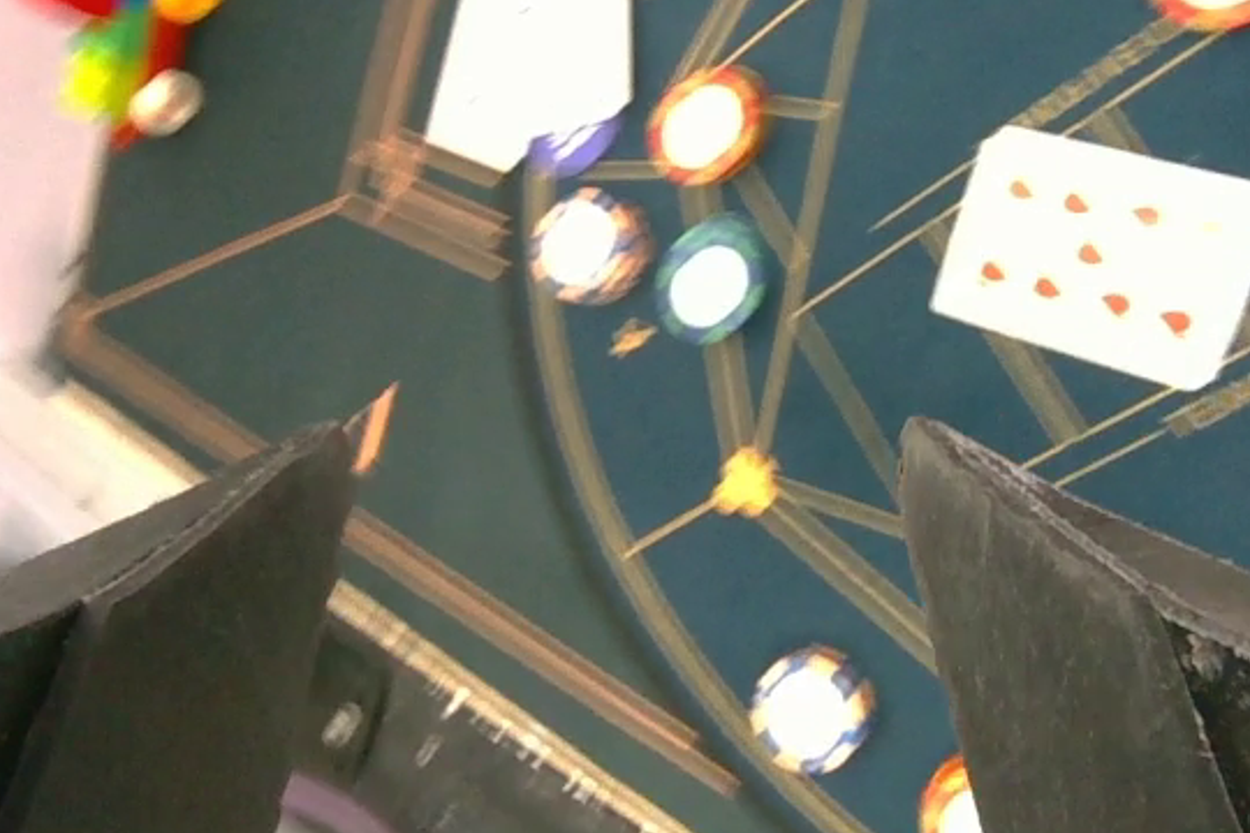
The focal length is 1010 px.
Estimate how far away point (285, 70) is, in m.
0.53
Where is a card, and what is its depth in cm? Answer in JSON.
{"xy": [1112, 241], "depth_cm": 32.8}
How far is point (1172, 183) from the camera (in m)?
0.32
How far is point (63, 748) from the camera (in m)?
0.08
